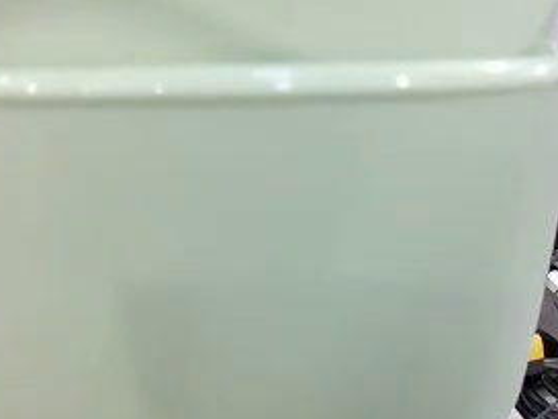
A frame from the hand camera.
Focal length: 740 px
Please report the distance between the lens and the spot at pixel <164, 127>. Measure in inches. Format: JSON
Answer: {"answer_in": 2}
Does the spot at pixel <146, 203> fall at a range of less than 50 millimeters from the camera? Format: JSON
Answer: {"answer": false}
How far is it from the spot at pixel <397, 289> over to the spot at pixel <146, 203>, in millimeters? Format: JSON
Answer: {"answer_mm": 24}
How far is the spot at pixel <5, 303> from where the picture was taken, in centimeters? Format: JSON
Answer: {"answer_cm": 7}
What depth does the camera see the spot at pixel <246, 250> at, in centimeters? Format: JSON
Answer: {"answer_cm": 6}
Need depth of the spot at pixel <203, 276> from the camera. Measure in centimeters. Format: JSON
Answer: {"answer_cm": 6}
